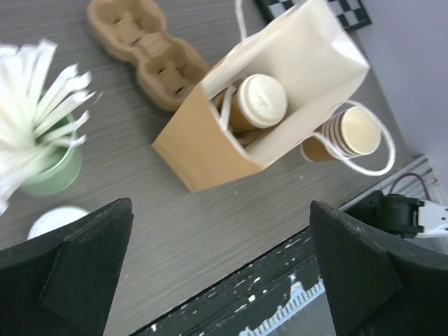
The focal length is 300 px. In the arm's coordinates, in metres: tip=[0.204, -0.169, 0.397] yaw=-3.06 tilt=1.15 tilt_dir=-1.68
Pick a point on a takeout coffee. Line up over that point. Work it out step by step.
Takeout coffee: at (262, 100)
Going straight down, the gripper lands at: (132, 231)
Gap right in the image ≈ 0.173 m
Gap up in the image ≈ 0.206 m
Image right, in the arm's axes = (cos(yaw), sin(yaw)) = (cos(-3.06), sin(-3.06)) = (-0.997, -0.082)
Image up, in the arm's axes = (-sin(yaw), cos(yaw)) = (0.082, -0.997)
Move = gap right × image right + gap up × image up = 0.173 × (-0.997, -0.082) + 0.206 × (0.082, -0.997) = (-0.156, -0.220) m
New position = tip + move = (0.204, -0.169) + (-0.156, -0.220) = (0.048, -0.389) m
Length of the move = √((-0.156)² + (-0.220)²) = 0.270 m
Lined up to begin with (within 0.02 m)? 0.270 ≥ 0.02, so no
